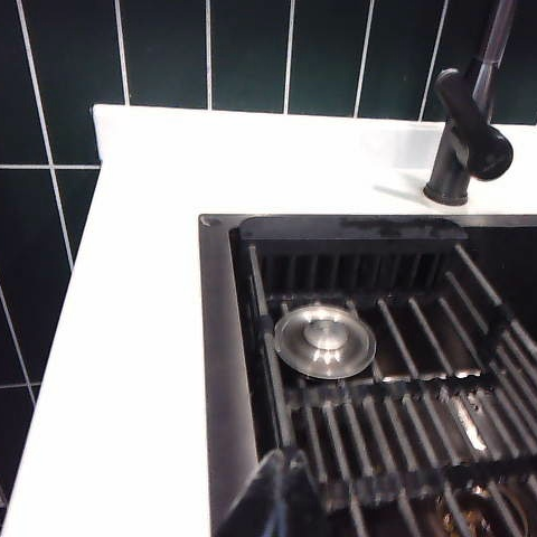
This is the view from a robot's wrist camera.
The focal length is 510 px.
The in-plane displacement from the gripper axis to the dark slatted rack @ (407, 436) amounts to 0.060 meters to the right and 0.210 meters down.
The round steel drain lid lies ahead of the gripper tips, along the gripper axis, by 0.265 meters.
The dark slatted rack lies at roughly 0.375 meters from the camera.
